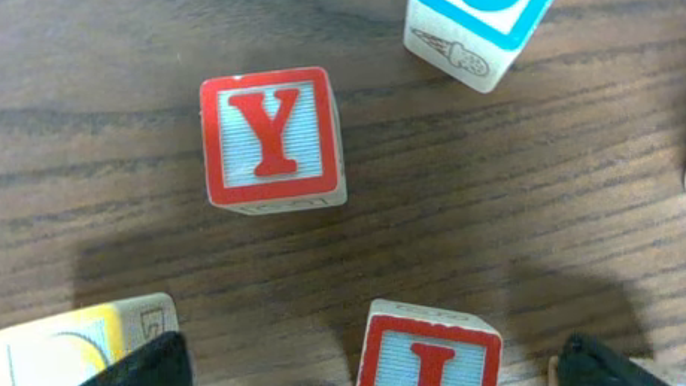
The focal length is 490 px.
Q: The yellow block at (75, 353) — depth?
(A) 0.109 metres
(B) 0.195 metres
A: A
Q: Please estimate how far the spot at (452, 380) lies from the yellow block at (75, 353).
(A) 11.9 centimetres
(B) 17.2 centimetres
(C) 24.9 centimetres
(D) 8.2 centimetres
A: D
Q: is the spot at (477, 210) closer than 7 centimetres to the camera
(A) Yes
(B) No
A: B
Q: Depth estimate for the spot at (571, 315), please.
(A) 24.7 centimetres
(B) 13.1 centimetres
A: B
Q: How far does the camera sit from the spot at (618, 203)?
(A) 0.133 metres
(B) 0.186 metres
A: A
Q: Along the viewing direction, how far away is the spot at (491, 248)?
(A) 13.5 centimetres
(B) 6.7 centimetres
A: A
